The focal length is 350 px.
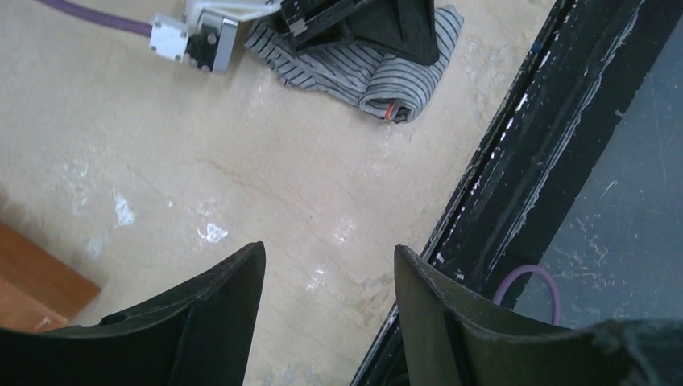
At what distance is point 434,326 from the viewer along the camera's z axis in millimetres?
82

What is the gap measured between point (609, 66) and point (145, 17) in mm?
416

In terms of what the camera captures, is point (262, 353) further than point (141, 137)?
Yes

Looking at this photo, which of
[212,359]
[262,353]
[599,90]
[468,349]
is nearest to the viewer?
[468,349]

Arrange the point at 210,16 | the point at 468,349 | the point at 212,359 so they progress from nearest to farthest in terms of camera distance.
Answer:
the point at 468,349
the point at 212,359
the point at 210,16

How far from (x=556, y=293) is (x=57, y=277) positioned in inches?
17.97

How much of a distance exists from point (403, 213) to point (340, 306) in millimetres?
106

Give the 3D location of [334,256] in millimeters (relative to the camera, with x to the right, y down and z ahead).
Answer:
(-10, 57, 317)

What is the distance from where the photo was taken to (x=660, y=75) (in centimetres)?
35.6

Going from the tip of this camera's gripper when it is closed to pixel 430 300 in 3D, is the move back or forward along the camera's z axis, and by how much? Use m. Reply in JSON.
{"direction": "back", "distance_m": 0.061}

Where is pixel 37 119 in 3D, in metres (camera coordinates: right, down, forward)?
(-0.221, -0.054, 0.246)

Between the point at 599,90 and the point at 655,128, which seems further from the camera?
the point at 655,128

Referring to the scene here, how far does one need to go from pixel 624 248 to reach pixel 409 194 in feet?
0.87

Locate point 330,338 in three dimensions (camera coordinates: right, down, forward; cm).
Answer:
(-1.5, 13.7, 33.1)

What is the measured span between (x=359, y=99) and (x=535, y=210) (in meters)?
0.21

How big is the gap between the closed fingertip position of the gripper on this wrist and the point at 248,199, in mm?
161

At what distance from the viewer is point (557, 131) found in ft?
1.13

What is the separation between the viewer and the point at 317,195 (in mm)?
303

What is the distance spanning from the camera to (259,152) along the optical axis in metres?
0.29

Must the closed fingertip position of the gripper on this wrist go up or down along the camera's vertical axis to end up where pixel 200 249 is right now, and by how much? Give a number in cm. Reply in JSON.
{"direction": "down", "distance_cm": 2.1}

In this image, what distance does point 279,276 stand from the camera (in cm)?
30.8

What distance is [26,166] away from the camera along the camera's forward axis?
0.25 metres

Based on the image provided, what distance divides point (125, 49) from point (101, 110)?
4.8 centimetres

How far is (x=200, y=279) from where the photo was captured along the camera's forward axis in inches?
3.99

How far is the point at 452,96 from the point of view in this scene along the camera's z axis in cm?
31.6

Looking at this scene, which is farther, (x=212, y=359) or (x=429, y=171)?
(x=429, y=171)

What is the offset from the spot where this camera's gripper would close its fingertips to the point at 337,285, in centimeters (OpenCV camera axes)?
(0.0, 6.0, 17.5)
